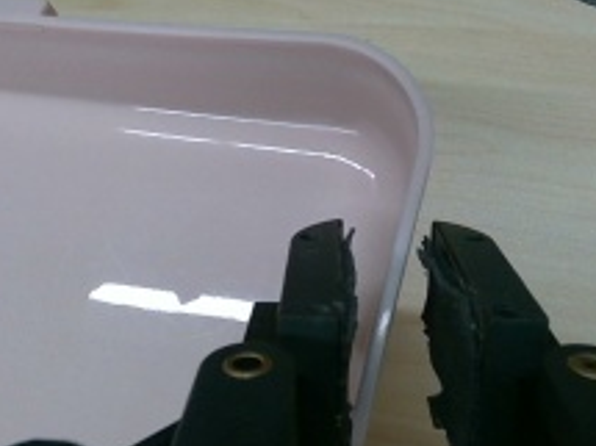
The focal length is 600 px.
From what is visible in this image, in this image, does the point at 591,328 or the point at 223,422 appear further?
the point at 591,328

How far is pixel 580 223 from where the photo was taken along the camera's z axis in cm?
19.2

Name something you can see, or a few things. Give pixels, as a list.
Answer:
- lid (26, 203)

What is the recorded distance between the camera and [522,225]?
19.7 cm

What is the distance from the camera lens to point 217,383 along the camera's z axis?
0.07 meters

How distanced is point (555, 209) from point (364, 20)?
105 mm

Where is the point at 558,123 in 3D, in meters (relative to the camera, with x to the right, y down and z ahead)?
(0.091, -0.035, 0.204)

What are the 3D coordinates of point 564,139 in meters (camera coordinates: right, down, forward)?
(0.092, -0.029, 0.202)

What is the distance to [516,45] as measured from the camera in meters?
0.22

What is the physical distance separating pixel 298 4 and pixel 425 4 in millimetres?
53

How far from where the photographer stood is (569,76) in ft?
0.68

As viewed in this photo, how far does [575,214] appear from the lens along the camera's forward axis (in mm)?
193

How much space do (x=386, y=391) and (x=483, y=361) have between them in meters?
0.13

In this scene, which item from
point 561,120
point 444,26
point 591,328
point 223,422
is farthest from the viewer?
point 444,26

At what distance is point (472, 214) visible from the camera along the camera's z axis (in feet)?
0.67

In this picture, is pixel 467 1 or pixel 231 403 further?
pixel 467 1

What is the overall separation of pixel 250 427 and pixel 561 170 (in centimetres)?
17.1

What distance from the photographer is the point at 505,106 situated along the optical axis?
211mm
